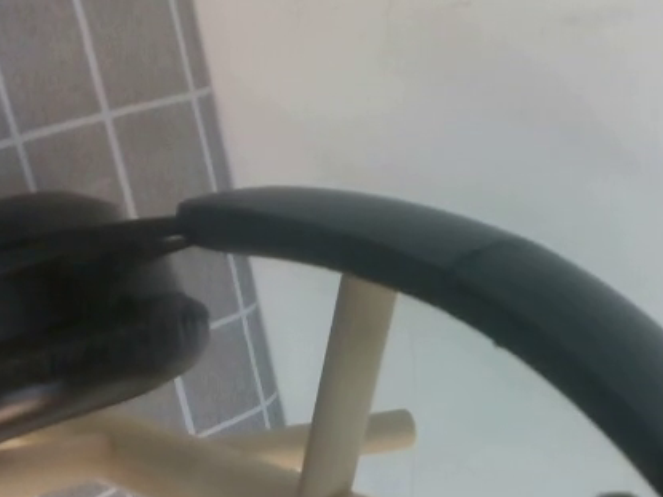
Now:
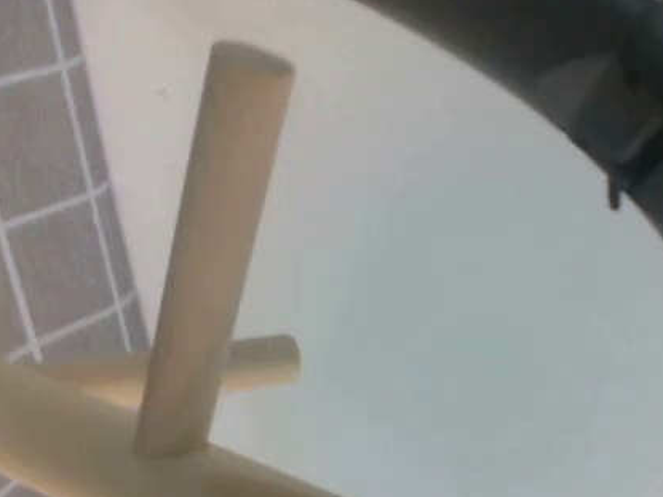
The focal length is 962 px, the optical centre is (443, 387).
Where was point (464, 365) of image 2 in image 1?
[531, 470]
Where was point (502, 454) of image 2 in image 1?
out of view
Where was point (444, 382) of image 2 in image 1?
[513, 486]
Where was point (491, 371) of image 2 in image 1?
[556, 476]
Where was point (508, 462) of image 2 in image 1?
out of view
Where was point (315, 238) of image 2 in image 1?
[396, 356]
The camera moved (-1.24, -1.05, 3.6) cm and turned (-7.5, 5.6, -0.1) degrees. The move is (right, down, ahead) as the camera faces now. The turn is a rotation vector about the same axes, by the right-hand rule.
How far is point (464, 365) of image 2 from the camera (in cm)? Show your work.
In image 1: (531, 470)
Lens distortion: small
Without the rotation = (531, 470) rotated by (7.5, -5.6, 0.1) degrees = (436, 344)
Parallax in x = 436 − 464 = -28 px
Pixels from centre = 436 − 443 = -7 px
Depth = (focal length × move right − pixels from centre × move ahead) / parallax = (962 × (-1.24) − (-7) × 3.6) / (-28) = (-1192.88 − (-25.2)) / (-28) = -1167.68 / (-28) = 41.7 cm
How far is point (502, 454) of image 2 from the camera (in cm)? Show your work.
In image 1: out of view, so can't triangulate
Depth by eye ≈ 42.3 cm
